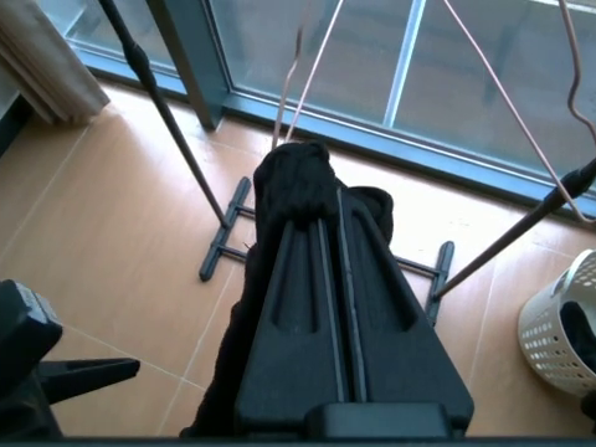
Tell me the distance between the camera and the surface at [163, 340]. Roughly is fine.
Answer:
1.3 metres from the camera.
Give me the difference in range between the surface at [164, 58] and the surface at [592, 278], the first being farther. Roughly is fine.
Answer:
Around 0.4 metres deeper.
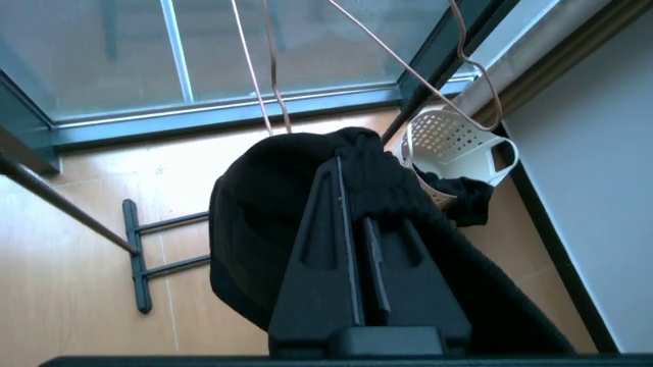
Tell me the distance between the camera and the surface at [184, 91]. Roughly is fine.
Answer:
1.3 metres from the camera.
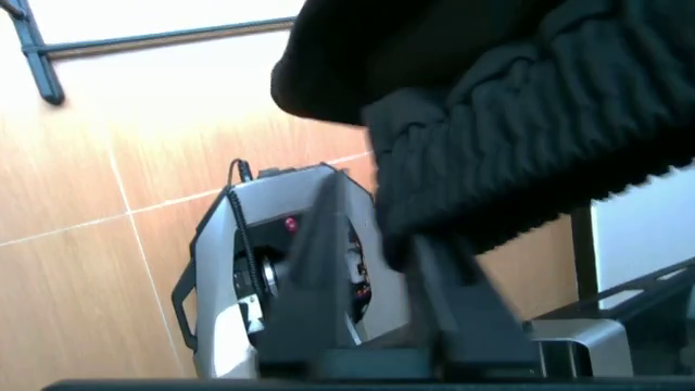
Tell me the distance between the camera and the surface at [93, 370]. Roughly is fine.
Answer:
1.0 metres from the camera.
